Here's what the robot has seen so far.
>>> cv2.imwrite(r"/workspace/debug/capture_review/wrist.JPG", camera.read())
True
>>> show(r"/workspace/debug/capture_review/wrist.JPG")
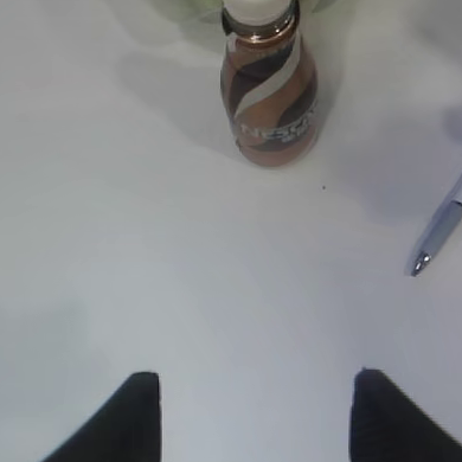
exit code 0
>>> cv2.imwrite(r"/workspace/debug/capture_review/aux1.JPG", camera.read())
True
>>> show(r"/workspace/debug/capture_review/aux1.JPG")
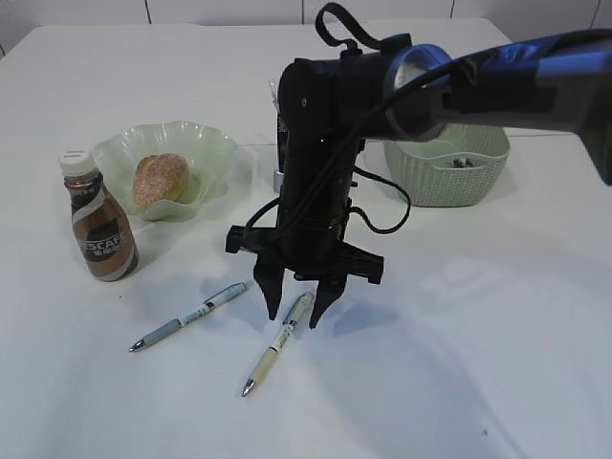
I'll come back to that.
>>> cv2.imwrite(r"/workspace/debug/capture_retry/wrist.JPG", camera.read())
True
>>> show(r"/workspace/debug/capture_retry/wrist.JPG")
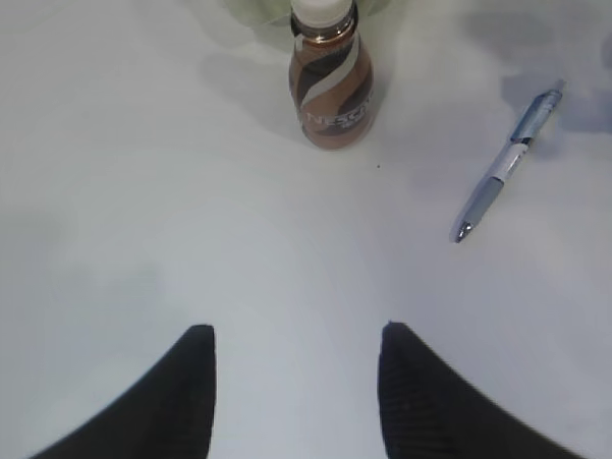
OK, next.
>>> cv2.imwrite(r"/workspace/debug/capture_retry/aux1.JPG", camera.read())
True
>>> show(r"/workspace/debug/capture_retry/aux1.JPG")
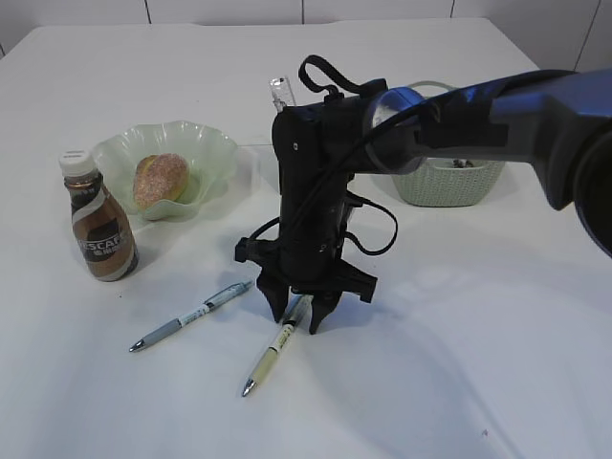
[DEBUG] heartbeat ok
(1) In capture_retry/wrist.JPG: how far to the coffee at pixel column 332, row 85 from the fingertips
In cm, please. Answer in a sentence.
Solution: The distance separating the coffee at pixel column 332, row 85 from the fingertips is 22.6 cm.
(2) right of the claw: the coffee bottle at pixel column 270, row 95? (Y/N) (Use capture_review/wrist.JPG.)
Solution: Y
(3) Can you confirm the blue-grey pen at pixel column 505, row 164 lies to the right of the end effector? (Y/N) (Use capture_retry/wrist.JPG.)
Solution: Y
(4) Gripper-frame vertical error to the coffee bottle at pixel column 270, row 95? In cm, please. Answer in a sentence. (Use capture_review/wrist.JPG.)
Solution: In the tool frame, the coffee bottle at pixel column 270, row 95's up/down displacement from the approach line is 4.3 cm up.
